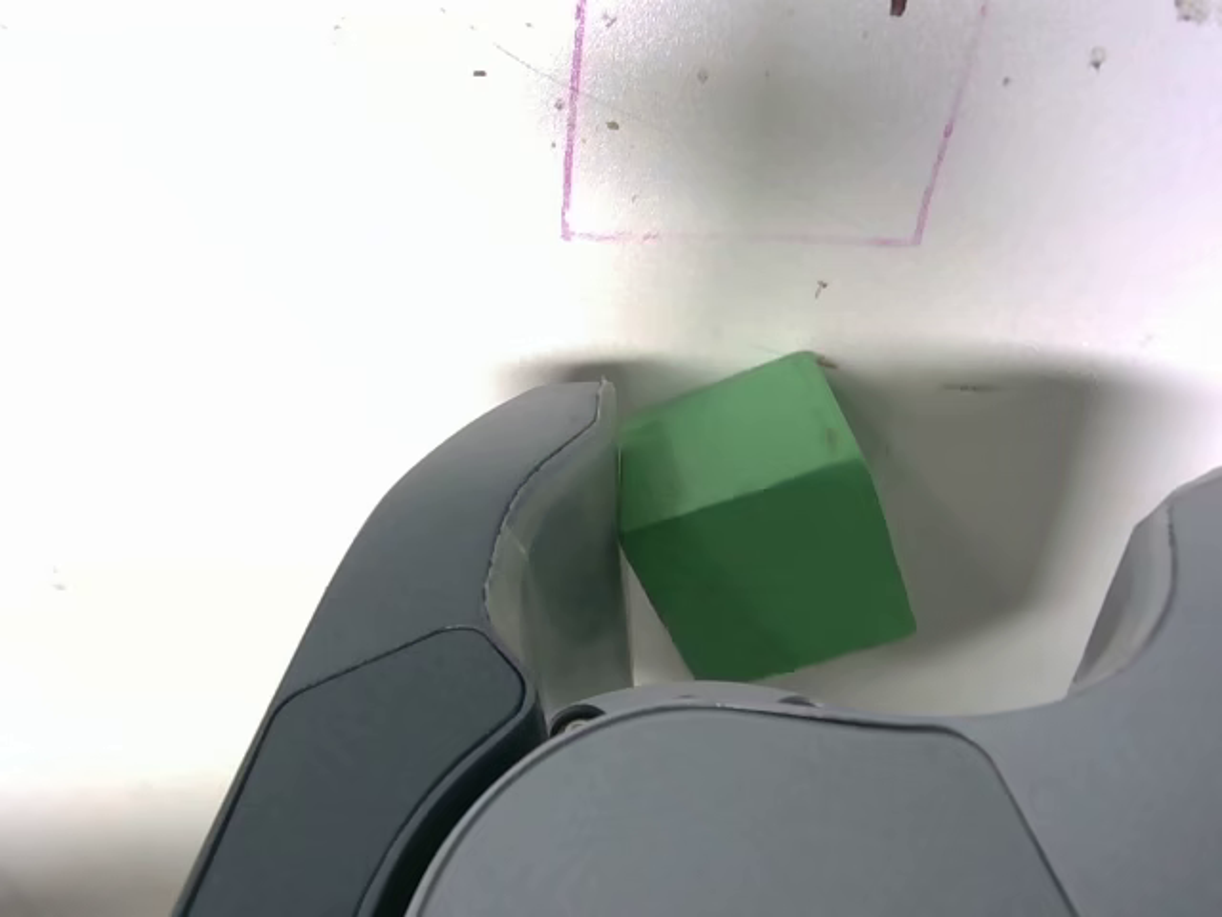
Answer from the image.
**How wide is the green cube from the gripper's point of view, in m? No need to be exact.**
0.04

